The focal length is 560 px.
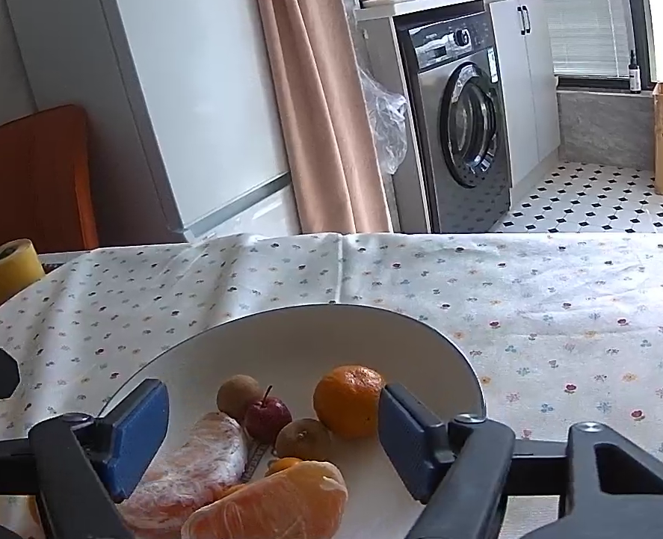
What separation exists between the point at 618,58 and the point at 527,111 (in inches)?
25.66

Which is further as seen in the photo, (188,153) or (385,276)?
(188,153)

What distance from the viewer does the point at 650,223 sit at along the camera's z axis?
1.865 metres

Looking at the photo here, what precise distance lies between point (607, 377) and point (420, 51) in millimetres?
1481

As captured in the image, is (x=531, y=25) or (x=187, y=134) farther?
(x=531, y=25)

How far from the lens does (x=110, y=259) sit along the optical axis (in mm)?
603

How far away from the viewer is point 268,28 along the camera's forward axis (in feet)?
3.774

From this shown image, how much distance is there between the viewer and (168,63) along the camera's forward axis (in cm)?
99.9

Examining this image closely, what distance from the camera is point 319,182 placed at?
4.311 feet

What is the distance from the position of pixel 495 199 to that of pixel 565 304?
177.9cm

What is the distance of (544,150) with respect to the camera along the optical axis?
95.02 inches

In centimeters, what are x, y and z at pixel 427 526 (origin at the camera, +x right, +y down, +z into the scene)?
(1.3, 3.2, 6.4)

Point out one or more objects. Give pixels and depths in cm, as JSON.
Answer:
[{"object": "small red apple", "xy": [266, 417], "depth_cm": 28.9}, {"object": "brown round fruit", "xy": [238, 395], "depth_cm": 30.7}, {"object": "white bowl", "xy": [442, 345], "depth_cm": 29.6}, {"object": "peeled pomelo wedge", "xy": [189, 475], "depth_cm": 25.0}, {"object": "tangerine", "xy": [348, 401], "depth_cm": 27.2}, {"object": "orange segment", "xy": [266, 513], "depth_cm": 21.8}]

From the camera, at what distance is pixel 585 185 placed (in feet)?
7.484

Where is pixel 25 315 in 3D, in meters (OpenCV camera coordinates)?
(-0.304, 0.047, 0.498)

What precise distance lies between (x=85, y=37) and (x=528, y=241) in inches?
38.16

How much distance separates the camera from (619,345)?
313mm

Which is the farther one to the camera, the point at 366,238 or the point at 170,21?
the point at 170,21
